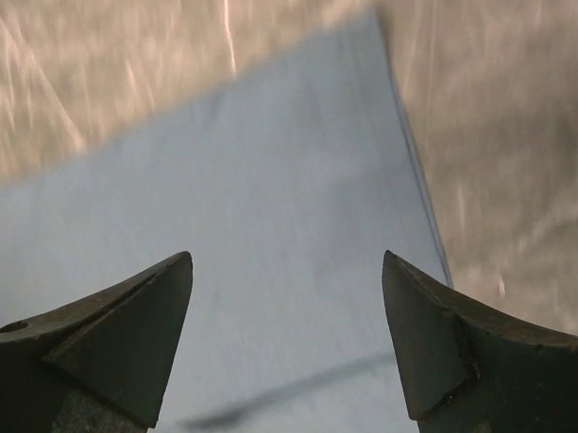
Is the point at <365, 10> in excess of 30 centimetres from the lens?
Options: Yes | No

No

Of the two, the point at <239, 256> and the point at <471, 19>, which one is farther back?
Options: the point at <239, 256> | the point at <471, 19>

the point at <239, 256>

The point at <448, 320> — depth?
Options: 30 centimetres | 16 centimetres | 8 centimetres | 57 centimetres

8 centimetres

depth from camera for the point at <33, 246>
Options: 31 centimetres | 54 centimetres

31 centimetres

